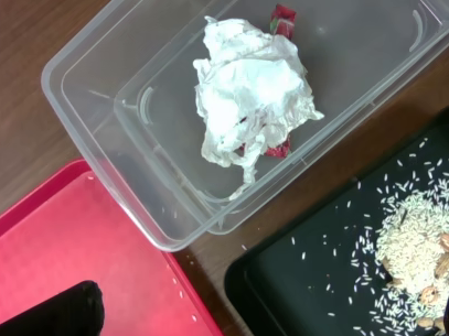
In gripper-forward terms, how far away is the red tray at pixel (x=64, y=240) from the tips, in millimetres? 245mm
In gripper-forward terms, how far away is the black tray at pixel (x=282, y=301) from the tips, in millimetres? 192mm
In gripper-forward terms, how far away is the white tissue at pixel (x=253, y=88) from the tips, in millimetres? 241mm
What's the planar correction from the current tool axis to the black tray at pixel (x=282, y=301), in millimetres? right 8mm and down 192mm
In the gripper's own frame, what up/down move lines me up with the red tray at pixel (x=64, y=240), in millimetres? down 161mm
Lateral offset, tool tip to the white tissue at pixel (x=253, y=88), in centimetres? left 2.0cm
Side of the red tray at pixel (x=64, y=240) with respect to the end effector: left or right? left
